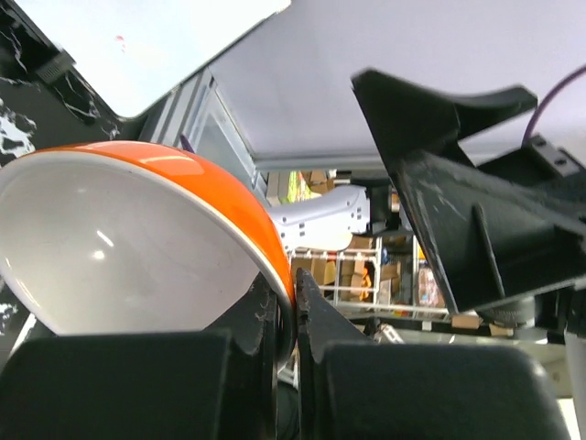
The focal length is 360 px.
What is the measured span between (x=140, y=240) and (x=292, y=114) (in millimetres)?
534

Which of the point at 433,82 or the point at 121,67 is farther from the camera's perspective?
the point at 433,82

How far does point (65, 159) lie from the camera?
0.340ft

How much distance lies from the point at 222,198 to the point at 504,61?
55.7 cm

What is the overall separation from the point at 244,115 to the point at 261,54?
13.8 centimetres

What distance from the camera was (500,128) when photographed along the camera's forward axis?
56.9 cm

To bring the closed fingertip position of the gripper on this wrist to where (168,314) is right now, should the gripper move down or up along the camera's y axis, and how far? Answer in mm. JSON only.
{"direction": "down", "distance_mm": 24}

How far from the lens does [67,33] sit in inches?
11.88

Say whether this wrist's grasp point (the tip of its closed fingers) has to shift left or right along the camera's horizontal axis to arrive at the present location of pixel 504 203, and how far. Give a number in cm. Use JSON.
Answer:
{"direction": "right", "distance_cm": 8.7}

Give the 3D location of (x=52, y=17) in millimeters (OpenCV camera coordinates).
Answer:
(-198, -168, 290)

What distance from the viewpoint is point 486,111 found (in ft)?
0.74

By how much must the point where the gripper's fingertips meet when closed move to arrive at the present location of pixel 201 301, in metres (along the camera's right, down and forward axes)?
(-0.043, 0.018, 0.023)

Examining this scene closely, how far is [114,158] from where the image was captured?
0.316ft

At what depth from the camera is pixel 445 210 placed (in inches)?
5.62

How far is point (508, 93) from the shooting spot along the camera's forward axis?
0.23m

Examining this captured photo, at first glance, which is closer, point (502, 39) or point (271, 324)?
point (271, 324)

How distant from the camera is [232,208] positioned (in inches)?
4.20

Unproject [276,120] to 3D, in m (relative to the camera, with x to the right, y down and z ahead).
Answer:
(-0.034, -0.193, 0.670)

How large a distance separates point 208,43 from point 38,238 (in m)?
0.32

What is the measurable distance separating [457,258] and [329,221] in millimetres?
308

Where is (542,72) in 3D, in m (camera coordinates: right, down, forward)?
(0.357, -0.217, 0.508)

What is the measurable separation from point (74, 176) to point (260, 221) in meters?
0.07

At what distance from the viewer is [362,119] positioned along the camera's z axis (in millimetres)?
638

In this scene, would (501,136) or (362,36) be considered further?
(501,136)

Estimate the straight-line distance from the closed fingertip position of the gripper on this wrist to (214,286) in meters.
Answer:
0.04

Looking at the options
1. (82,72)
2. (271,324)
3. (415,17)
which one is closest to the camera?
(271,324)

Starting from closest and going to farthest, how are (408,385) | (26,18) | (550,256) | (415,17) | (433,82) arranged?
(408,385)
(550,256)
(26,18)
(415,17)
(433,82)
